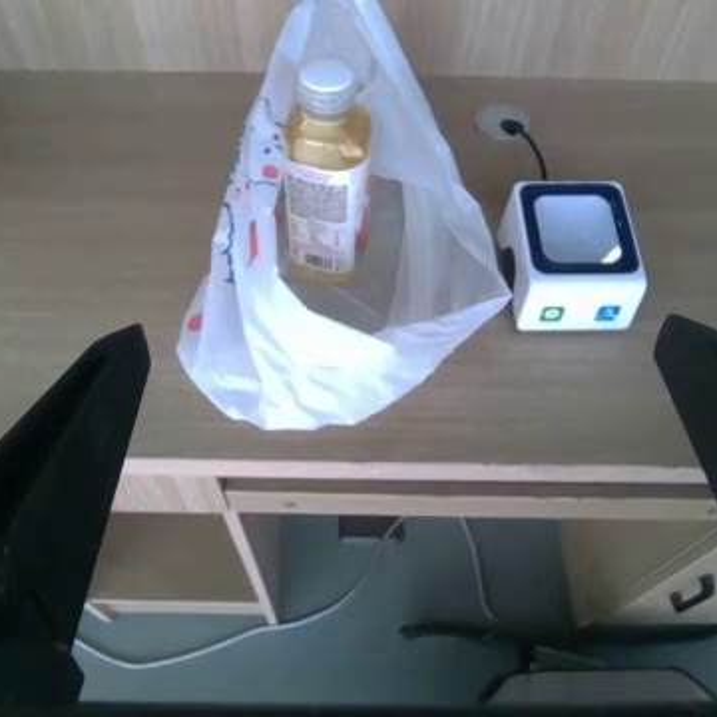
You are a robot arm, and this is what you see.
- the cap distance from viewpoint: 436 millimetres
- grip width for the cap: 39 millimetres
- the bottle distance from viewpoint: 453 millimetres
